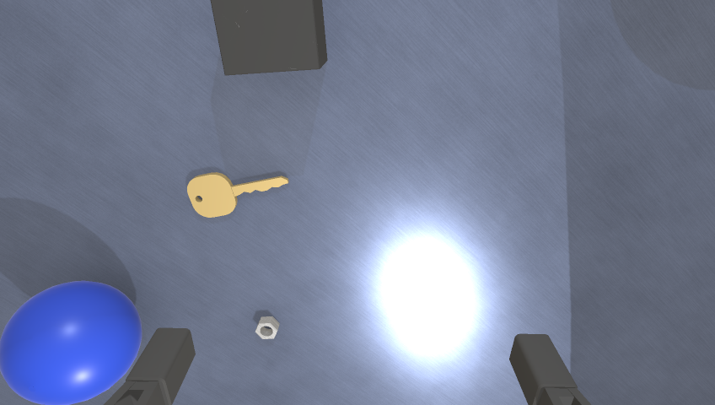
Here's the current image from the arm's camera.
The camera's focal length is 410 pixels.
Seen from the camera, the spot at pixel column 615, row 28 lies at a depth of 19.0 cm.
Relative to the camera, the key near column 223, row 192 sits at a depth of 22.5 cm.
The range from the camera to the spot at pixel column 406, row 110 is 20.8 cm.
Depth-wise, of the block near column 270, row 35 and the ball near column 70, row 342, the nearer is the block.
